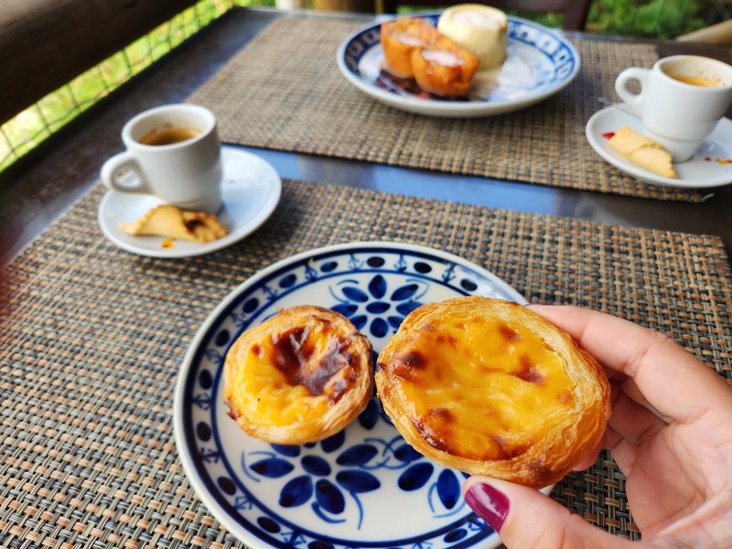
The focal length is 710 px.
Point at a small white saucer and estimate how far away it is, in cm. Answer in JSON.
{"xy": [235, 216], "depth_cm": 43.8}
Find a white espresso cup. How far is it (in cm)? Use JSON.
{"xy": [170, 157], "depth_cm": 40.6}
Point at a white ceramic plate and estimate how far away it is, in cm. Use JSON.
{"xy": [491, 89], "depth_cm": 52.5}
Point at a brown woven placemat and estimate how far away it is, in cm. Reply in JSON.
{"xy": [371, 131], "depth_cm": 50.5}
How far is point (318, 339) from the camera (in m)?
0.341
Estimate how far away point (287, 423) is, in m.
0.316
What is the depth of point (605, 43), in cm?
59.6
